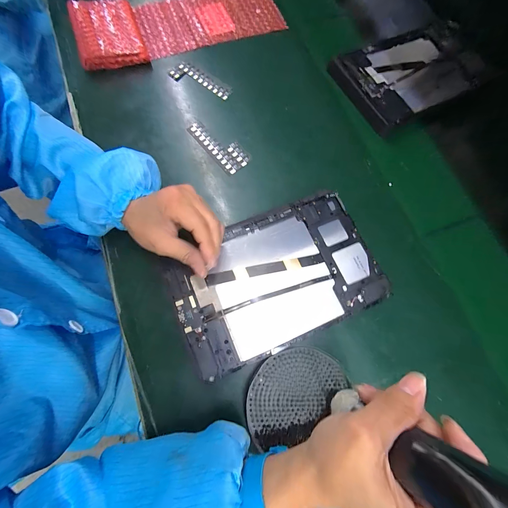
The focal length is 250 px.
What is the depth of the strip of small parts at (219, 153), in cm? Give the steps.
Edges: (194, 122), (239, 170)
Real span ≈ 9.5 cm
Span in the image = √((239 - 194)² + (170 - 122)²) = 66 px
Distance from the camera = focal length × real span / span in the image = 250 × 9.5 / 66 = 36.0 cm
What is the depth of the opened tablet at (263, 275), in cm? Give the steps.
Edges: (180, 325), (361, 236)
Real span ≈ 23.9 cm
Span in the image = √((361 - 180)² + (325 - 236)²) = 202 px
Distance from the camera = focal length × real span / span in the image = 250 × 23.9 / 202 = 29.6 cm
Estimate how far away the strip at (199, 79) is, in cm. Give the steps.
Edges: (170, 68), (231, 93)
Real span ≈ 10.2 cm
Span in the image = √((231 - 170)² + (93 - 68)²) = 66 px
Distance from the camera = focal length × real span / span in the image = 250 × 10.2 / 66 = 38.6 cm
